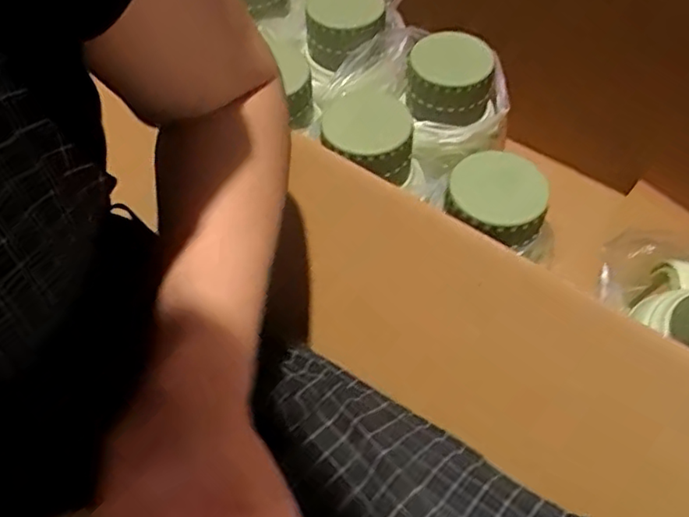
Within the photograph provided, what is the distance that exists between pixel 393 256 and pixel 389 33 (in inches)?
14.62

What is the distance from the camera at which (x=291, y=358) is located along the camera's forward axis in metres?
0.451

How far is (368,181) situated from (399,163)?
0.110 meters

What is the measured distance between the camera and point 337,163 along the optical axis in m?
0.543

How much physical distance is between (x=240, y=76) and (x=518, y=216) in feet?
0.914

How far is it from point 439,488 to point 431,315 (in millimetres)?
157

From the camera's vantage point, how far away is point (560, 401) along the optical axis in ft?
1.533

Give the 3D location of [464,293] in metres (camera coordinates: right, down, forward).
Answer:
(0.093, 0.027, 0.481)

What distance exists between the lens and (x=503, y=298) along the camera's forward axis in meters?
0.461

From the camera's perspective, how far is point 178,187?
39.9cm

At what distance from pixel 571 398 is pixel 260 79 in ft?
1.036

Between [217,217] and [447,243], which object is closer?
[217,217]

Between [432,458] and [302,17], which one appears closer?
[432,458]

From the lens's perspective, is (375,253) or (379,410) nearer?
(379,410)

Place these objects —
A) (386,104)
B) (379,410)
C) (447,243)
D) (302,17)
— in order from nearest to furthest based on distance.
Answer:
1. (379,410)
2. (447,243)
3. (386,104)
4. (302,17)

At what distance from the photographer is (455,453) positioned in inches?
16.42

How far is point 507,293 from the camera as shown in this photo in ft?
1.501

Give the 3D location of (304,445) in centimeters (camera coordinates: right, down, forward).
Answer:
(-2.6, 12.2, 40.9)

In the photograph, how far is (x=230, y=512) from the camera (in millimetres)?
256

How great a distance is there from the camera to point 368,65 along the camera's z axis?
0.720 m

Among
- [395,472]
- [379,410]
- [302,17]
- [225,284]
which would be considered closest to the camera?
[225,284]

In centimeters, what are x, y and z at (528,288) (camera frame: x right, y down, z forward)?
(13.3, 2.1, 44.7)

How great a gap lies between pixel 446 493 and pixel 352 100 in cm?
47.0
